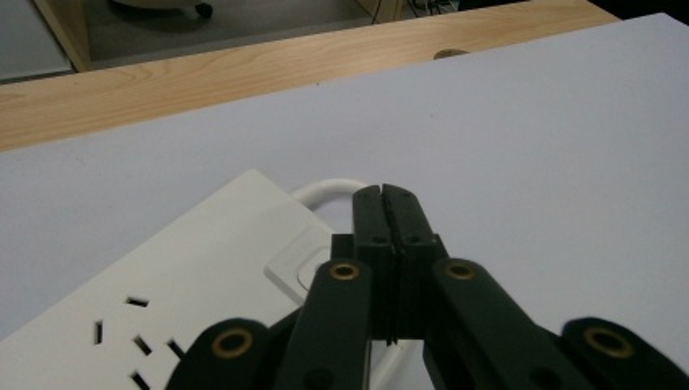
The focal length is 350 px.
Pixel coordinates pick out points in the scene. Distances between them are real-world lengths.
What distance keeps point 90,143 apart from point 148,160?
36 millimetres

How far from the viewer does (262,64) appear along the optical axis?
289 mm

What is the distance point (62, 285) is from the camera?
0.487 feet

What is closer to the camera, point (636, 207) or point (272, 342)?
point (272, 342)

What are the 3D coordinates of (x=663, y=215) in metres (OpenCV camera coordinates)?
(0.182, 0.011, 0.199)

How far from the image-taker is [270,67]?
287 mm

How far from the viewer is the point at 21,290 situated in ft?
0.479

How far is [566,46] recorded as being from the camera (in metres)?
0.306

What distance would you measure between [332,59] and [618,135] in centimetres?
22.1

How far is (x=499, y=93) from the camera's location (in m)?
0.256

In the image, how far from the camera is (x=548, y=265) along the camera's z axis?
0.173 metres

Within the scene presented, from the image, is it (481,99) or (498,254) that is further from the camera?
(481,99)

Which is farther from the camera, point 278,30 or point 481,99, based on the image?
point 278,30

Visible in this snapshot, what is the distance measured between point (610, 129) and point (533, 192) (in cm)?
9.6

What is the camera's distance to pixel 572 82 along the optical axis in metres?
0.274

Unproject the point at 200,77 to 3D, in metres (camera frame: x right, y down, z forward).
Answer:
(-0.112, -0.092, 0.272)

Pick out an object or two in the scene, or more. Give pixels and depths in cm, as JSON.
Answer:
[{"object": "strip", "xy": [177, 275], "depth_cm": 12.9}]

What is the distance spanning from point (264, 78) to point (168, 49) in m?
1.294
